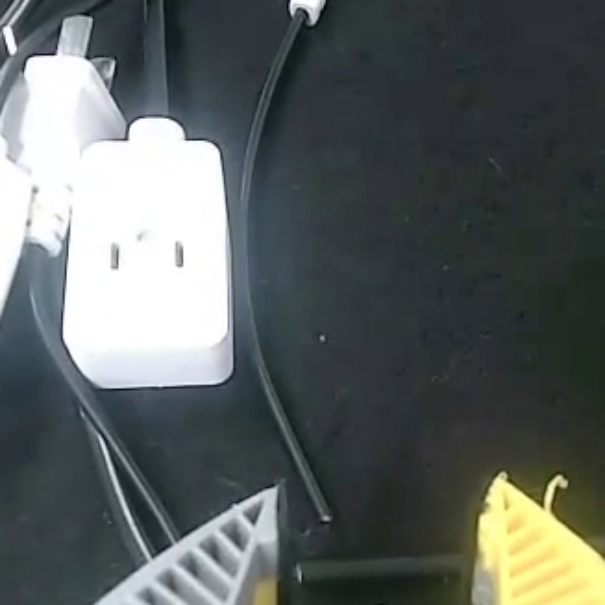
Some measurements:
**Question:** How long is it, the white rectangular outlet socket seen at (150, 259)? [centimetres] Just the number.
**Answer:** 5.8

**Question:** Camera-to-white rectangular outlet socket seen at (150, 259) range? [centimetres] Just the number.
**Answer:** 16.3

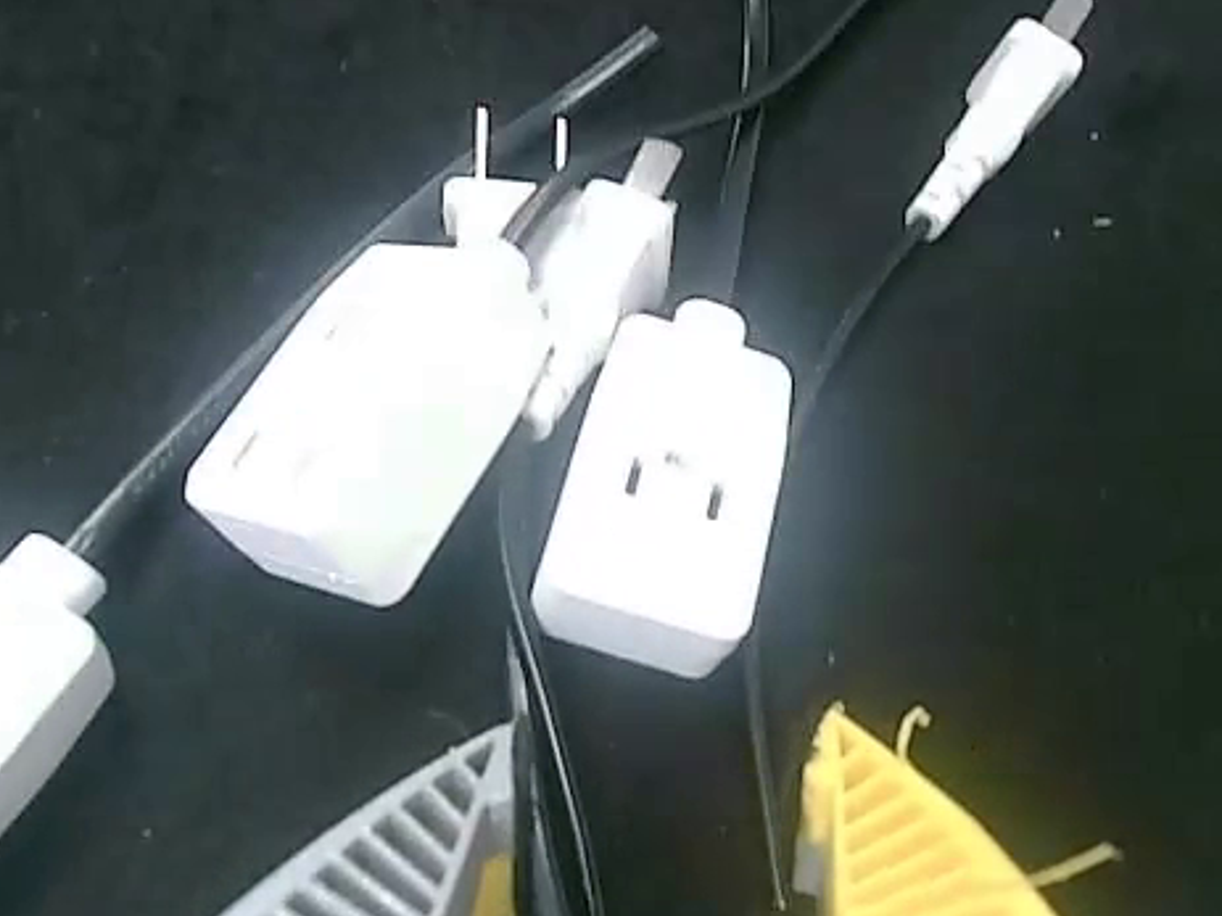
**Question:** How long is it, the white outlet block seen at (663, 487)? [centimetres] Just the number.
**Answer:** 5.8

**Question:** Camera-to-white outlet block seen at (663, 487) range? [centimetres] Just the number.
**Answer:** 17.1

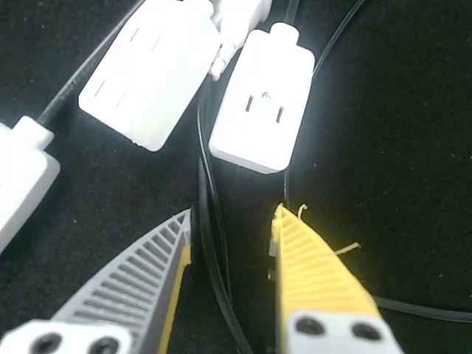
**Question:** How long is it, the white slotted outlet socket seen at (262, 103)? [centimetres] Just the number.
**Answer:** 5.9

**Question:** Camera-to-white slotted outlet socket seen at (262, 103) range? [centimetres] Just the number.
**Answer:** 12.6

